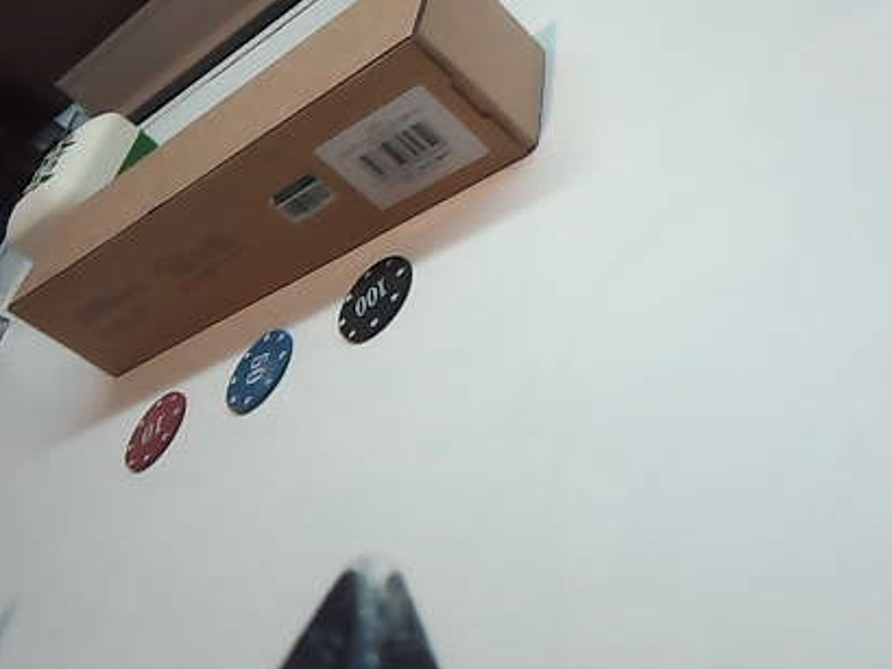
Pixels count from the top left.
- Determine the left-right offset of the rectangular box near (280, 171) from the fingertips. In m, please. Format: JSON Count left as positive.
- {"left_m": 0.072}
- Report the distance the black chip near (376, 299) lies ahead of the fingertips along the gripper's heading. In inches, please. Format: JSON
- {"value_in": 9.5}
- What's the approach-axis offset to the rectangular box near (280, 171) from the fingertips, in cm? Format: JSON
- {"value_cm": 28.3}
